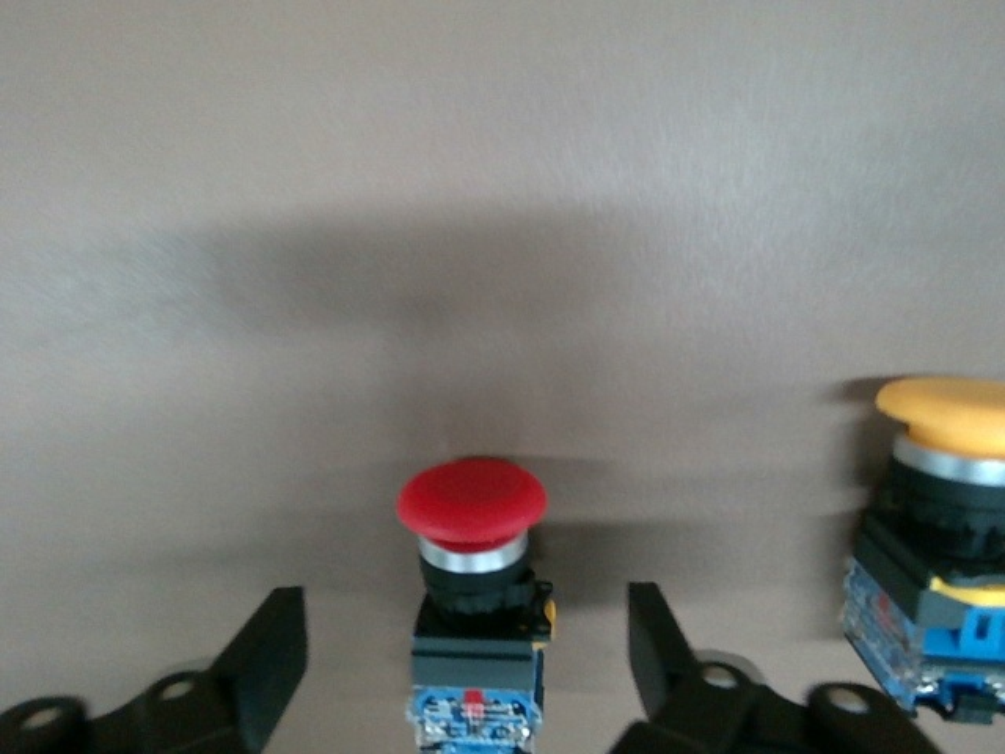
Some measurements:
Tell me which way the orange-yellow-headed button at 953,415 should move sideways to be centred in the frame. left
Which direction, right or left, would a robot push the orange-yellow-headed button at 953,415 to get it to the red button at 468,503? left
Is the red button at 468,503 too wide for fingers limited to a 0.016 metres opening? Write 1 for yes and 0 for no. 1
